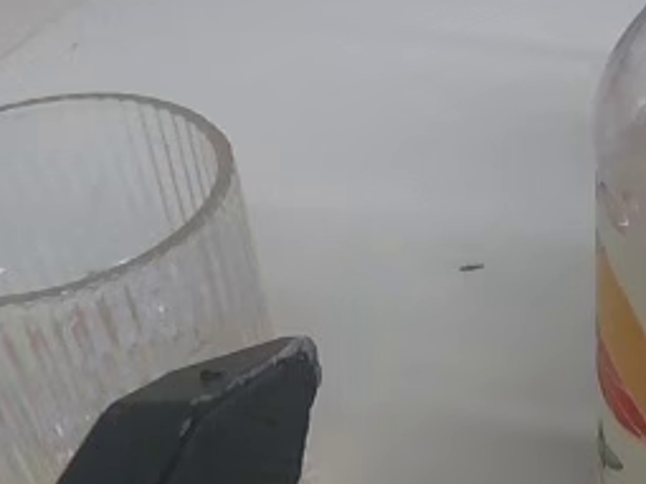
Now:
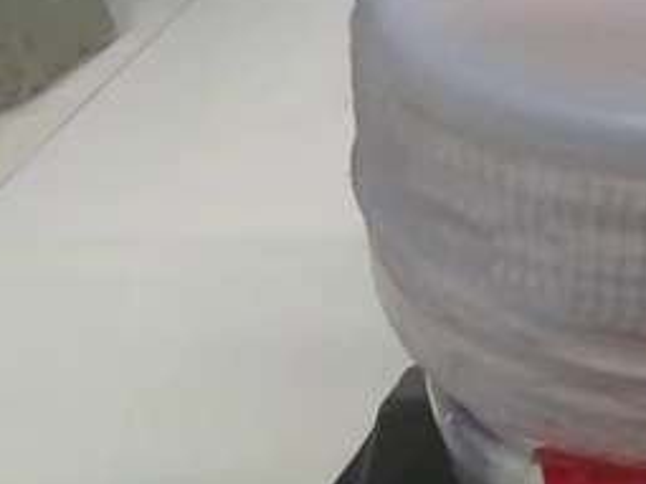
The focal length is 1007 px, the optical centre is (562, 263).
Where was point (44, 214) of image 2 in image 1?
out of view
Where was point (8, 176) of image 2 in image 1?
out of view
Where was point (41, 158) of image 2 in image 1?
out of view
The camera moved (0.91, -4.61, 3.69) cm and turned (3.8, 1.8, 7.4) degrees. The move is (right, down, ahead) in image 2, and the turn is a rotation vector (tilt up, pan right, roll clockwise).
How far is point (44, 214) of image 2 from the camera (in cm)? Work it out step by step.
In image 1: out of view, so can't triangulate
Depth by eye ~ 40.8 cm
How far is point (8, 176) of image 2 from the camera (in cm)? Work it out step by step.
In image 1: out of view, so can't triangulate
Depth by eye ~ 43.6 cm
